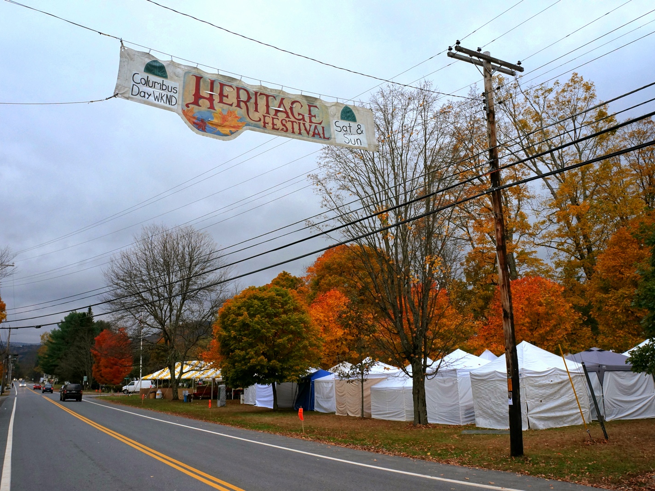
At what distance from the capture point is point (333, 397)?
29014mm

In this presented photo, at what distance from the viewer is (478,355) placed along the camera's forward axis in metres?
31.6

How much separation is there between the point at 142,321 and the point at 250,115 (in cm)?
3179

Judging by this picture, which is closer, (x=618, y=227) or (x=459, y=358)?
(x=459, y=358)

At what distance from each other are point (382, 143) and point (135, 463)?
13202mm

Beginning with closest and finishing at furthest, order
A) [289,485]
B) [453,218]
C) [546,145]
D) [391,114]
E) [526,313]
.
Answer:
[289,485] < [391,114] < [453,218] < [526,313] < [546,145]

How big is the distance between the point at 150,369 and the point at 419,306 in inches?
2189

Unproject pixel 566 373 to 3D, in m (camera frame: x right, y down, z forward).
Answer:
(8.89, 4.76, 17.39)

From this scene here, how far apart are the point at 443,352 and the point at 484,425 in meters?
3.10

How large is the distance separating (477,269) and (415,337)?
18275 millimetres

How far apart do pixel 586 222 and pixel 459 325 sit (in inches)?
623

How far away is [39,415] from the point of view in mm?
25053

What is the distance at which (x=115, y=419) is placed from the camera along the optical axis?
74.4 ft

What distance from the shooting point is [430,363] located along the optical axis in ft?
82.5

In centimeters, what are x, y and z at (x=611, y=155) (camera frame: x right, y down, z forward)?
(489, -155, 806)

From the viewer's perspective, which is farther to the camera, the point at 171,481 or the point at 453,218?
the point at 453,218

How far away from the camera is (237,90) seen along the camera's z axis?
8821 millimetres

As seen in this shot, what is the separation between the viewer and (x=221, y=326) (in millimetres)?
29565

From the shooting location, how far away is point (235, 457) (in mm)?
11444

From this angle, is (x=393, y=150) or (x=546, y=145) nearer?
(x=393, y=150)

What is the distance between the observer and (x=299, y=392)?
33.4 meters

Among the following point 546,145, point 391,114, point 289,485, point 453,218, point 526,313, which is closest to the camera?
point 289,485

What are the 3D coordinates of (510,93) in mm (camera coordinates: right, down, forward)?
(8946, -7426, 22931)
